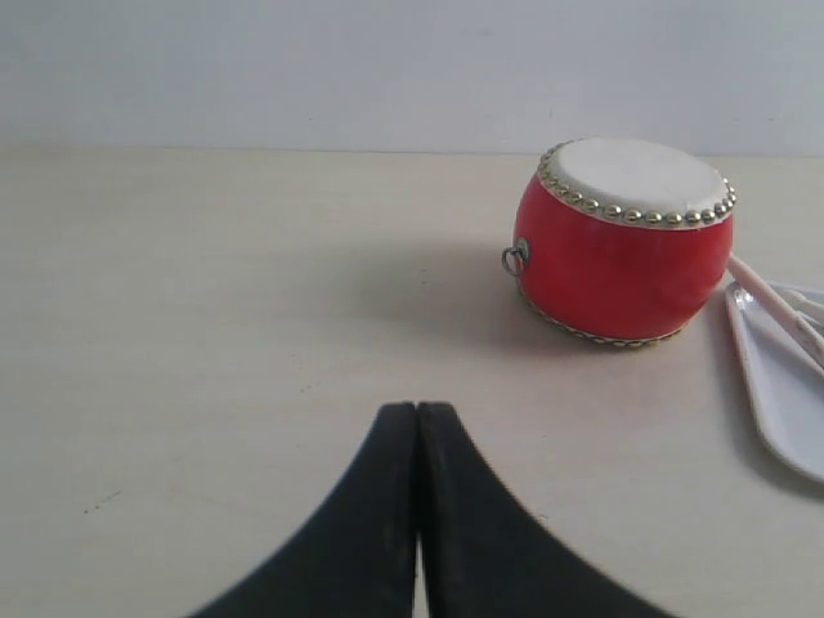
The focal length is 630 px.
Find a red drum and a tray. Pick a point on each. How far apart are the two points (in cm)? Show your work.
Red drum: at (619, 254), depth ≈ 37.8 cm
Tray: at (786, 380), depth ≈ 40.7 cm
Gap in the image plane ≈ 13.9 cm
Depth gap = 40.7 − 37.8 = 2.9 cm
Total distance = √(gap in the image plane² + depth gap²) = √(13.9² + 2.9²) = 14.2 cm
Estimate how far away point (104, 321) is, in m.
0.421
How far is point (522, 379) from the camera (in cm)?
39.6
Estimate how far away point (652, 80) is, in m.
0.666
